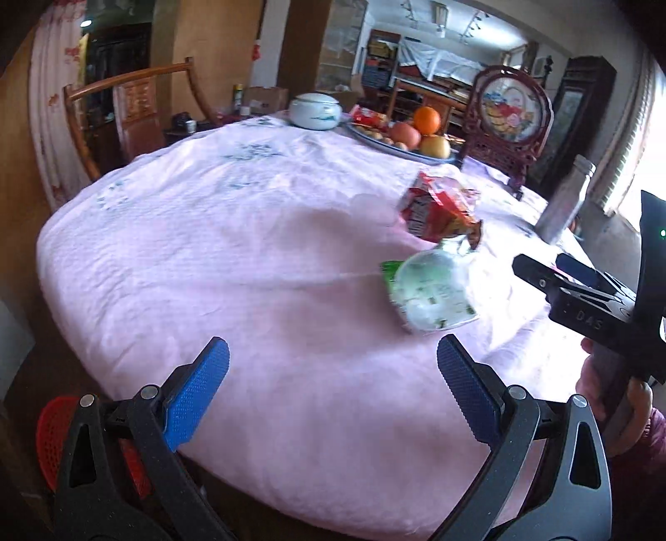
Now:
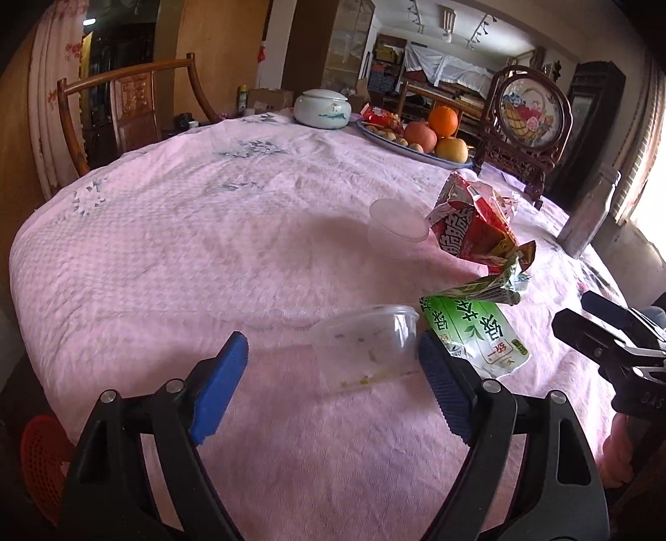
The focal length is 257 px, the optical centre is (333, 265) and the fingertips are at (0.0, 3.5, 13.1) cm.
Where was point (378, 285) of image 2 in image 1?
[356, 261]
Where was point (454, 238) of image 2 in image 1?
[419, 223]
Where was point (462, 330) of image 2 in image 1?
[414, 288]
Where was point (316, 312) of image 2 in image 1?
[308, 277]
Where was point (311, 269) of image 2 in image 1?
[304, 249]
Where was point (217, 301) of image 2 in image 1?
[233, 273]
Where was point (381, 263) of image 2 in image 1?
[360, 244]
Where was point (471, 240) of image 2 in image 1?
[432, 223]
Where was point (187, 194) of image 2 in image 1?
[200, 192]
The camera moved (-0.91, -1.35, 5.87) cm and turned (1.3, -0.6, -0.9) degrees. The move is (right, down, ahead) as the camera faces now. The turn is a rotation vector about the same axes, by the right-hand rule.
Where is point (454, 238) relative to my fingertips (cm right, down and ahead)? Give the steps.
Same point in image 1: (419, 223)
Lens distortion: too large to triangulate
Estimated depth ≈ 19.4 cm
Right of the camera ≈ 10.0 cm
Down from the camera ≈ -2.2 cm
From the fingertips = (right, down, depth) − fingertips = (10.0, -2.2, 19.4) − (0.0, 3.5, 13.1) = (10.0, -5.7, 6.3) cm
Would closing now pinch that exact spot? no
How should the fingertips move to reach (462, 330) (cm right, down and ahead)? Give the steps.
Same point in image 1: (414, 288)
Lens distortion: too large to triangulate
Estimated depth ≈ 14.7 cm
Right of the camera ≈ 8.3 cm
Down from the camera ≈ 4.2 cm
From the fingertips = (right, down, depth) − fingertips = (8.3, 4.2, 14.7) − (0.0, 3.5, 13.1) = (8.3, 0.7, 1.6) cm
Would closing now pinch that exact spot? no
